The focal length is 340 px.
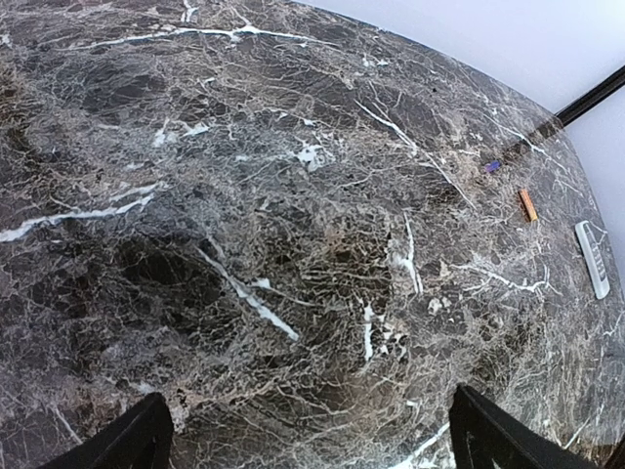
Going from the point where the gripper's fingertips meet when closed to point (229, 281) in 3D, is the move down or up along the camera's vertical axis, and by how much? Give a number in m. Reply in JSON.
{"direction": "up", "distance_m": 0.025}

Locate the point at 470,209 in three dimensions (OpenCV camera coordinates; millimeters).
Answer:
(174, -27, 321)

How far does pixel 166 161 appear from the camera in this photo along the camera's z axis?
21.7cm

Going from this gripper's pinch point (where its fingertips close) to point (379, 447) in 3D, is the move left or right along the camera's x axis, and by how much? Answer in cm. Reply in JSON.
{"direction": "right", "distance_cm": 5.0}

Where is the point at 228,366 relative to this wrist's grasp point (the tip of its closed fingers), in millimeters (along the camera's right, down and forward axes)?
(-48, 24, 94)

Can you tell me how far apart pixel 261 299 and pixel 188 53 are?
22.3 centimetres

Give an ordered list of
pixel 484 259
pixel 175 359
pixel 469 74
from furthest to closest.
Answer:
pixel 469 74
pixel 484 259
pixel 175 359

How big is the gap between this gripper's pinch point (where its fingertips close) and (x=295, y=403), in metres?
0.113

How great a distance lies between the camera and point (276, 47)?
301mm

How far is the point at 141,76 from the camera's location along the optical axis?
0.232 meters

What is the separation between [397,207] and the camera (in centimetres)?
28.1

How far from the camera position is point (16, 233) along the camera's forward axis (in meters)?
0.159

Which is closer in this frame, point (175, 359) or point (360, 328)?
point (175, 359)

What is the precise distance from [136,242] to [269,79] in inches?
7.30

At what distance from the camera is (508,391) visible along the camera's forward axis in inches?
10.28

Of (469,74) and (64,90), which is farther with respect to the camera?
(469,74)

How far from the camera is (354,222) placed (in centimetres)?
25.8

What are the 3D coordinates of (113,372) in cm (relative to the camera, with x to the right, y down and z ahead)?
(-10.9, 7.8, 15.9)

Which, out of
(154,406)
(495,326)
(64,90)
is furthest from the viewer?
(495,326)

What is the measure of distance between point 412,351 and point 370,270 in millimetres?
71

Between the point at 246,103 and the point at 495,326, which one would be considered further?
the point at 495,326

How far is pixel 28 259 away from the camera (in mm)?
159

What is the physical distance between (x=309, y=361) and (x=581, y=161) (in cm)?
82.7

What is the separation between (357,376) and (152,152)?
21.1 centimetres

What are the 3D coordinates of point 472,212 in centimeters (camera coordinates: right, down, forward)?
(17.6, -2.4, 32.2)

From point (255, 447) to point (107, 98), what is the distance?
26.8 centimetres

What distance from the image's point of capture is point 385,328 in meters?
0.235
